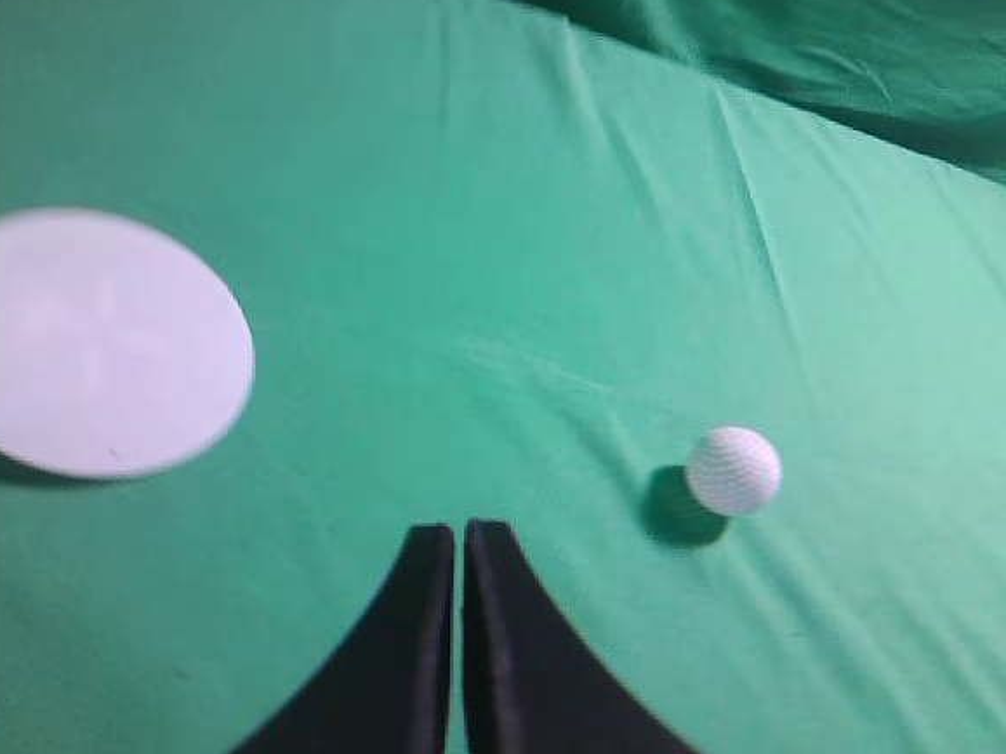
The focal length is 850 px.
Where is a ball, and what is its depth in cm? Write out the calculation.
Location: (734, 471)
Opposite edges: (687, 470), (780, 470)
Apparent size = 780 − 687 = 93 px
Real size ≈ 3.9 cm
Depth = focal length × real size ÷ apparent size = 850 × 3.9 ÷ 93 = 35.6 cm
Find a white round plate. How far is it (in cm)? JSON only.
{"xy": [80, 341], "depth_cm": 32.5}
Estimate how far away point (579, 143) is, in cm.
56.3
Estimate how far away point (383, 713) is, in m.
0.073
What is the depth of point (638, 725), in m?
0.073
